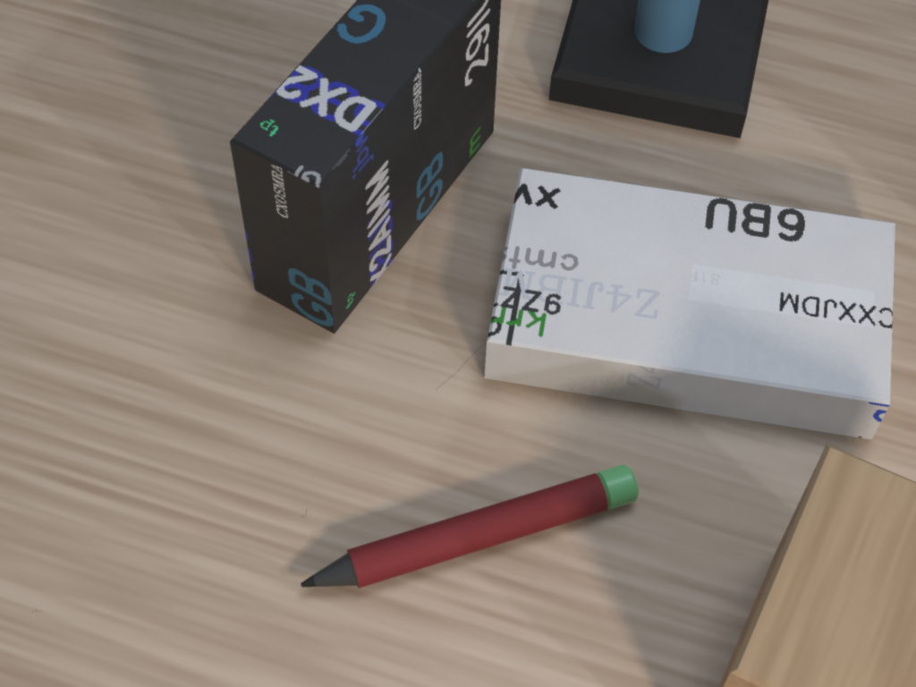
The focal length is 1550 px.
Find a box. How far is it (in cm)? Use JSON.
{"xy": [363, 147], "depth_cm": 39.3}
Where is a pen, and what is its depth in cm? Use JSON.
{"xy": [479, 529], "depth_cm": 39.8}
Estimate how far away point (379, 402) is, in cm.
42.8
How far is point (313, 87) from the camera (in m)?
0.397
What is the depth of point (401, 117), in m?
0.406
